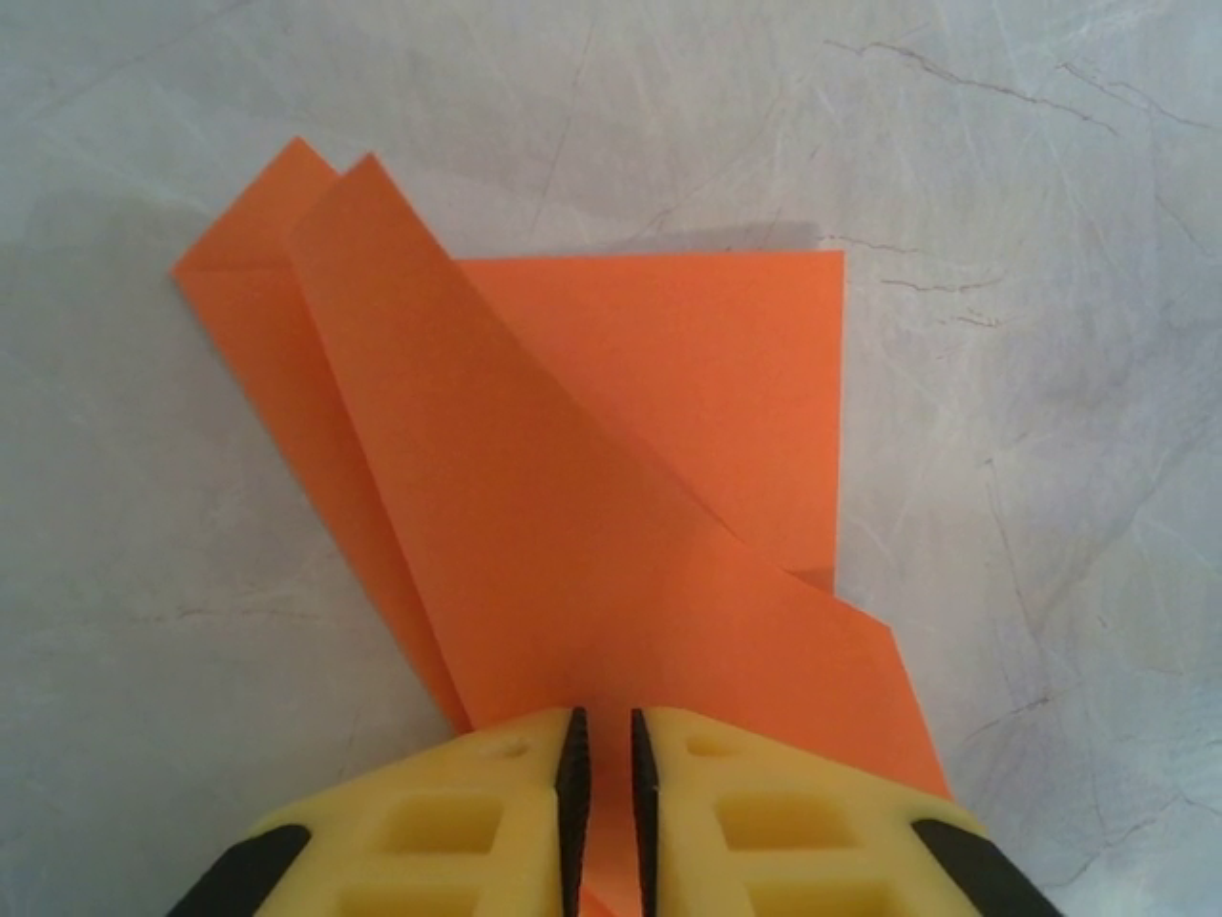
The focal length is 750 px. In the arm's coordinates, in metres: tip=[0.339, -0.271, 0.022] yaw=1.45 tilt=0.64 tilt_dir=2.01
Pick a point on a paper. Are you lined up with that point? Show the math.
Paper: at (541, 449)
Where the gripper would land if lowered vertically: (606, 744)
Gap right in the image ≈ -0.011 m
Gap up in the image ≈ 0.038 m
Image right, in the arm's axes = (cos(yaw), sin(yaw)) = (cos(1.45), sin(1.45)) = (0.121, 0.993)
Image up, in the arm's axes = (-sin(yaw), cos(yaw)) = (-0.993, 0.121)
Move = gap right * image right + gap up * image up = -0.011 * (0.121, 0.993) + 0.038 * (-0.993, 0.121) = (-0.039, -0.006) m
Goal = tip + move = (0.339, -0.271) + (-0.039, -0.006) = (0.300, -0.277) m
Length of the move = sqrt((-0.039)^2 + (-0.006)^2) = 0.039 m
Lined up (within 0.02 m)? 0.039 >= 0.02, so no
